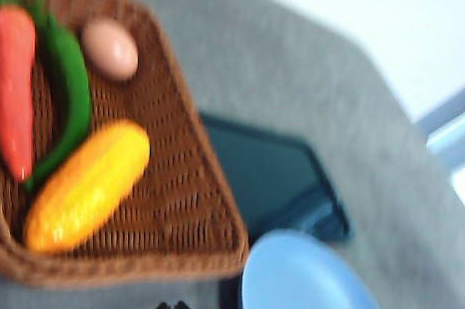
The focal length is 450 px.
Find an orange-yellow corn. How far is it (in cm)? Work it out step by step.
Location: (87, 184)
Edges: (61, 166), (112, 214)
Size in pixels = sqrt((112 - 61)^2 + (214 - 166)^2) = 70 px
Real size: about 4.7 cm
Distance = focal length * real size / size in pixels = 450 * 4.7 / 70 = 30.2 cm
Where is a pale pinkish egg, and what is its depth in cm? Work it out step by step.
Location: (109, 49)
Edges: (85, 24), (135, 74)
Size in pixels = sqrt((135 - 85)^2 + (74 - 24)^2) = 71 px
Real size: about 6.3 cm
Distance = focal length * real size / size in pixels = 450 * 6.3 / 71 = 39.9 cm
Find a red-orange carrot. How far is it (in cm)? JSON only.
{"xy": [10, 75], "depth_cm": 31.9}
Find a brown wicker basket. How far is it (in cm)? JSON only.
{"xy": [177, 215], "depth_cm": 37.2}
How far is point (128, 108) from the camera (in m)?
0.436
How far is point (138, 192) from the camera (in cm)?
38.2
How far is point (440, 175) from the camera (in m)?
0.942
